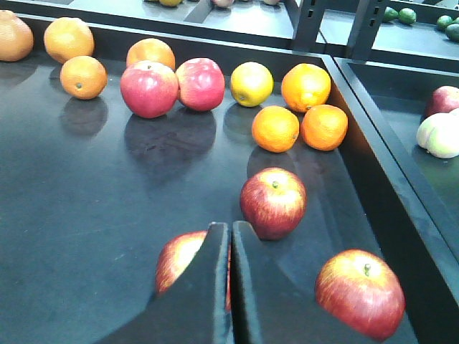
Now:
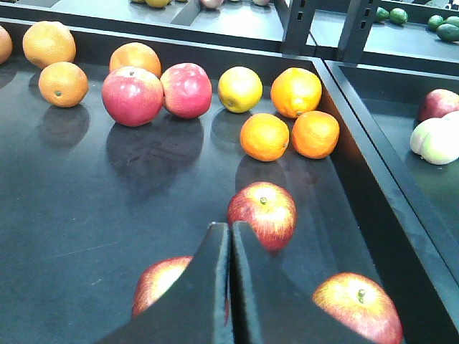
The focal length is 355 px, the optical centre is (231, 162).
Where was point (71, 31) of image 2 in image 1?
[90, 27]
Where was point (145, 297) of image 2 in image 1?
[169, 264]
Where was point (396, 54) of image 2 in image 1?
[404, 52]
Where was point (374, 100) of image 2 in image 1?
[381, 96]
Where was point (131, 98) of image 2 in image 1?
[148, 90]
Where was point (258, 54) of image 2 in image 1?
[269, 50]
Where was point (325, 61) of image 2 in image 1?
[335, 58]
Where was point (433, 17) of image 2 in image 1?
[442, 17]
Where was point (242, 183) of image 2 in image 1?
[253, 171]
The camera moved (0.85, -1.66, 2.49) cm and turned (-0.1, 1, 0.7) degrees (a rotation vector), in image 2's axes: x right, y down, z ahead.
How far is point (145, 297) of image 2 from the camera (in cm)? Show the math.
Match in image 1: (169, 264)
Lens distortion: small
Without the rotation = (169, 264) rotated by (0.1, -1, -0.7) degrees = (164, 264)
Disparity in y = 264 − 297 = -33 px
Pixels from centre = 264 − 162 = 102 px
Depth = (focal length × move down − pixels from centre × move ahead) ÷ disparity = (355 × (-1.66) − 102 × 2.49) ÷ (-33) = (-589.3 − 253.98) ÷ (-33) = -843.28 ÷ (-33) = 25.6 cm
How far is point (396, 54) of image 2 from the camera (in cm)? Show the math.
Match in image 1: (404, 52)
Lens distortion: small
Without the rotation = (404, 52) rotated by (0.1, -1, -0.7) degrees = (395, 50)
Disparity in y = 50 − 54 = -4 px, too small to triangulate
Estimated depth ≈ 89.2 cm
